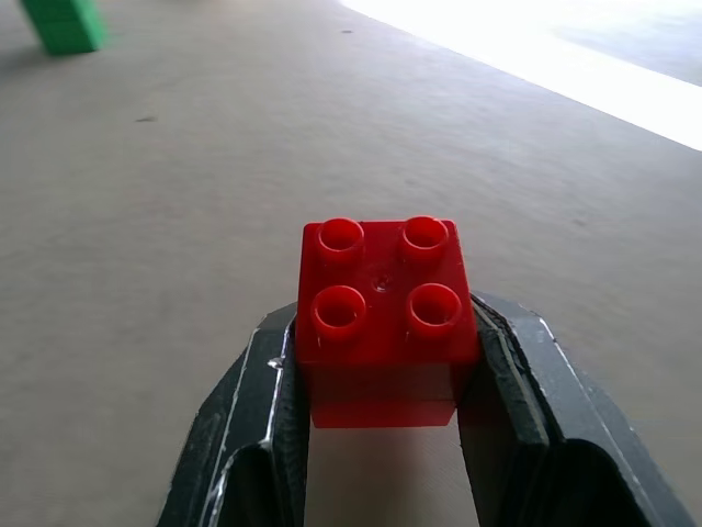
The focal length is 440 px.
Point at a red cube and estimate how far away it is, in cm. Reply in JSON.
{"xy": [383, 321], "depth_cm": 7.5}
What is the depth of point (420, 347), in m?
0.07
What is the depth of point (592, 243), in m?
0.14
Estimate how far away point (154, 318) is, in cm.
12.9
